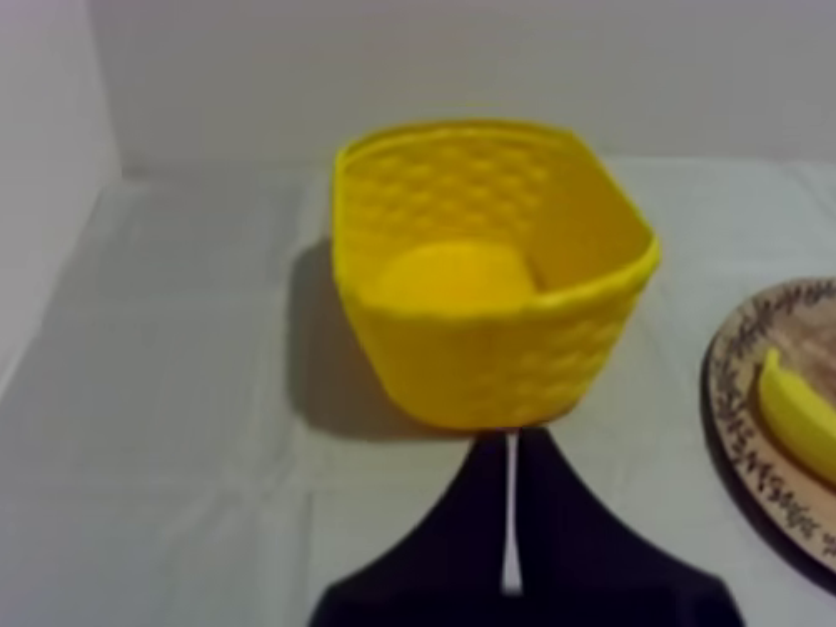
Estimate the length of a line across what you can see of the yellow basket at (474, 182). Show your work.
True size ≈ 17.7 cm
Edges: (336, 280), (655, 267)
Apparent size = √((655 − 336)² + (280 − 267)²) = 319 px
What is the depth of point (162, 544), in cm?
32.8
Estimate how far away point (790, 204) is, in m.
0.655
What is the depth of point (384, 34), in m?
0.606
